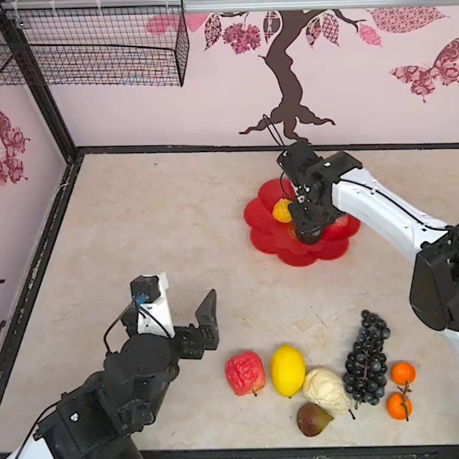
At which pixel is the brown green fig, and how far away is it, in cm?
(312, 419), 77.3 cm
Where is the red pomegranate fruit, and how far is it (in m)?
(246, 372), 0.807 m
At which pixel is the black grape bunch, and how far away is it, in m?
(365, 368), 0.841 m
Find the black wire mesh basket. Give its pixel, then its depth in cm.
(76, 32), 95.2 cm
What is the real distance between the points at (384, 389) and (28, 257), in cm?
82.8
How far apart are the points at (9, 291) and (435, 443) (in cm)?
89.2
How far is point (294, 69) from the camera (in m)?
1.119
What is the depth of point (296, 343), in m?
0.909
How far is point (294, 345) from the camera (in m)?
0.908
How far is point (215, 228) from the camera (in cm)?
108.9
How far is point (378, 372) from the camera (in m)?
0.819
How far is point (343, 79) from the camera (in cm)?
114.3
